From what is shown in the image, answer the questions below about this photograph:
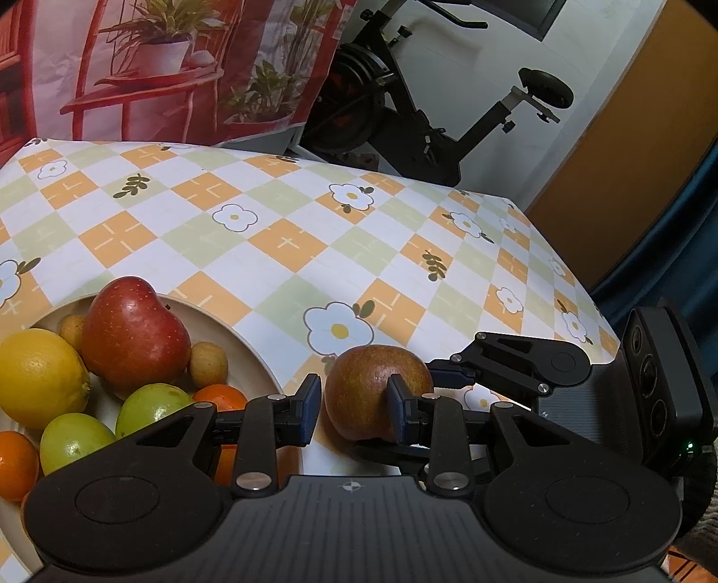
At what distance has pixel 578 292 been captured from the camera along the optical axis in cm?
48.1

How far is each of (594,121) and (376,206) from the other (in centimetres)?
73.9

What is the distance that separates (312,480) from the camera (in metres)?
0.06

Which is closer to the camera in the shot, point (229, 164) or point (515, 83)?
point (229, 164)

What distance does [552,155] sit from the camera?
1.16 m

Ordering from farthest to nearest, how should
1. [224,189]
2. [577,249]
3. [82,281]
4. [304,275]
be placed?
[577,249]
[224,189]
[304,275]
[82,281]

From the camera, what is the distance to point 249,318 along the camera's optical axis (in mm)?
230

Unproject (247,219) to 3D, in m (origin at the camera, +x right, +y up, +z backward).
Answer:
(-0.098, 0.078, -0.296)

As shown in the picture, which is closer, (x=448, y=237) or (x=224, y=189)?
(x=224, y=189)

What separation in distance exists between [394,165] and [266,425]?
1.35 metres

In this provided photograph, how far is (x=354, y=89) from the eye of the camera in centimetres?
111.5

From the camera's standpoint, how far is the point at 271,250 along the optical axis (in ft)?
0.92

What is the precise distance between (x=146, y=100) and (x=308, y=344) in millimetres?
723

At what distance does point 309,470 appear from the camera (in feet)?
0.59

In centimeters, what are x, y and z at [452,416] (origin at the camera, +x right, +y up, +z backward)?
(2.9, -3.3, -9.0)

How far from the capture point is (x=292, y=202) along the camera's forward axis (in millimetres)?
338

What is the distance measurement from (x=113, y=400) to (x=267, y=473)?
148mm

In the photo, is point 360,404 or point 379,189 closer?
point 360,404

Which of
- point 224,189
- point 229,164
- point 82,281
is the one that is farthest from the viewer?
point 229,164

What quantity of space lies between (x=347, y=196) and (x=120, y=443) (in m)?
0.36

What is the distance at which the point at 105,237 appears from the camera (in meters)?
0.22

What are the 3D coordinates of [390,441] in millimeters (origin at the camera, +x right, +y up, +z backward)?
(20, -73, -165)

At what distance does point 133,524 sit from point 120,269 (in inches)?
8.97
